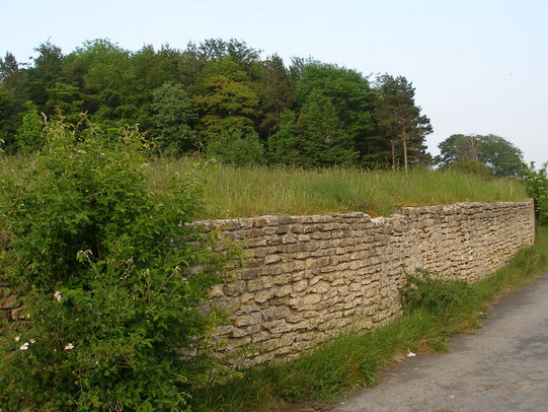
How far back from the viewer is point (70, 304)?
379cm

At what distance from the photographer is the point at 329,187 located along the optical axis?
8.25 meters

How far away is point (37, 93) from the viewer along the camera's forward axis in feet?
121

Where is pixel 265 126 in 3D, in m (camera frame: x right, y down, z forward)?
(-0.73, -7.21, 49.43)

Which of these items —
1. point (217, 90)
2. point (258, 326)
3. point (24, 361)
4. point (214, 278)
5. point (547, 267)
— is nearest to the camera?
point (24, 361)

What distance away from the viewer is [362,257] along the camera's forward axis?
24.8ft

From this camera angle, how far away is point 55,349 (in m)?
3.68

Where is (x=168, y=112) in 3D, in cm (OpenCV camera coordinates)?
(-758, -675, 3932)

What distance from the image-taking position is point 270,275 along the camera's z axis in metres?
6.03

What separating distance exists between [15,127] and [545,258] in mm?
25038

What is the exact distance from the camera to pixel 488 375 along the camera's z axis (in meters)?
6.37

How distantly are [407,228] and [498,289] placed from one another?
4.27 meters

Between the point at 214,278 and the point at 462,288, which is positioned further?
the point at 462,288

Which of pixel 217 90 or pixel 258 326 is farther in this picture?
pixel 217 90

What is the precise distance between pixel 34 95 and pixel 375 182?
3295 cm

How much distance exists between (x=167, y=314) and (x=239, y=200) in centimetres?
288

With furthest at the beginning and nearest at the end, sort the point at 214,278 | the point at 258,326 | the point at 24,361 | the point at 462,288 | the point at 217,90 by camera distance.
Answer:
the point at 217,90
the point at 462,288
the point at 258,326
the point at 214,278
the point at 24,361

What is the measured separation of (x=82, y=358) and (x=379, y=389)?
364 cm

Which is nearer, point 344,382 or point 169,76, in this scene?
point 344,382

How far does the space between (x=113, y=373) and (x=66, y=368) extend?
0.31 metres

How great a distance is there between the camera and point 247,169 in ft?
29.7

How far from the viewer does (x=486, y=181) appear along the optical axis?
17.7 m

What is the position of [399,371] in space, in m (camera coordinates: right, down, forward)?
(1.53, 2.01, 6.65)
